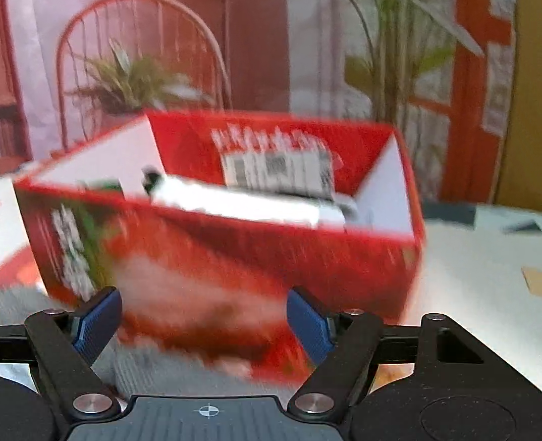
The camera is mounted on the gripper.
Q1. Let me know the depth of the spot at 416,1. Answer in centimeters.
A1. The spot at 416,1 sits about 51.8 centimeters away.

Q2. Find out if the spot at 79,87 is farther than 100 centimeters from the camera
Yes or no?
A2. No.

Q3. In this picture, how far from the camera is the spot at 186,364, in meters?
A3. 0.245 meters, roughly.

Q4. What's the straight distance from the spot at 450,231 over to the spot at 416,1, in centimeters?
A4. roughly 37.2 centimeters

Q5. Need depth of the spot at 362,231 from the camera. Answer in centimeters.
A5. Estimated at 20.3 centimeters.

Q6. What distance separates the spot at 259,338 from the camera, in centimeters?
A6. About 26.1 centimeters from the camera.

